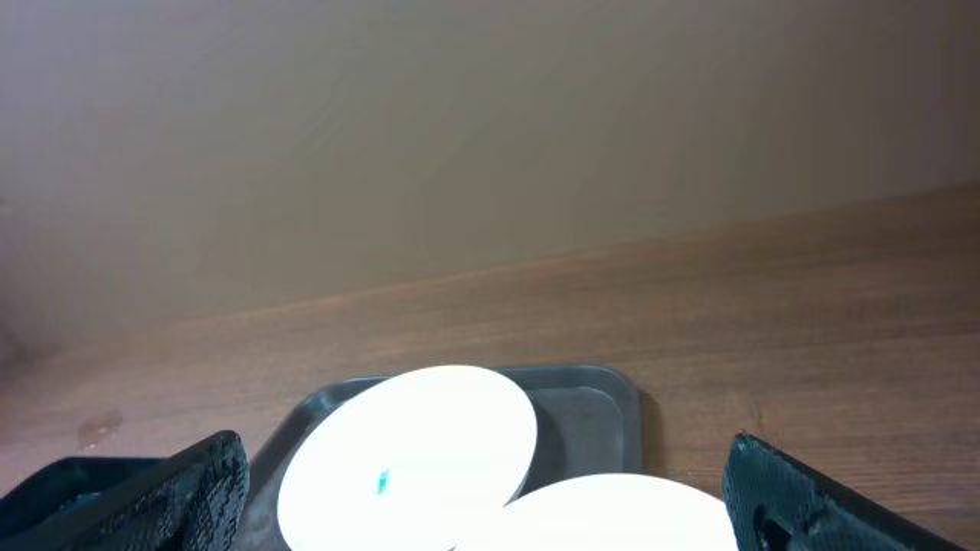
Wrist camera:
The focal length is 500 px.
Looking through the camera, the tray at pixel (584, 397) is about thirty-eight centimetres away.
To bring the tool in line with the tray, nudge it right.
